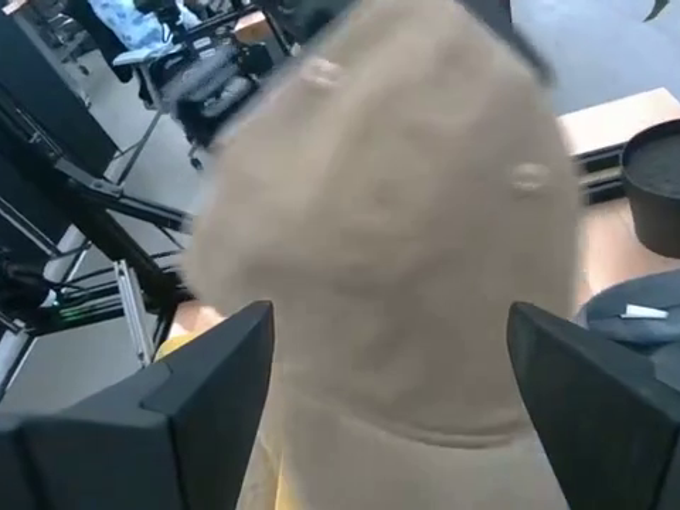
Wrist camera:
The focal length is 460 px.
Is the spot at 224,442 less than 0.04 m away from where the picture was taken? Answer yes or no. no
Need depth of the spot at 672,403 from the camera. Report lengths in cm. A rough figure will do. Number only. 6
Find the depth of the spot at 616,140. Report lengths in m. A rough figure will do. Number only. 0.60
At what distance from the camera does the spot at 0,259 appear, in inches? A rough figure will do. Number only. 28
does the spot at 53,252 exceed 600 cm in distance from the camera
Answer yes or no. no
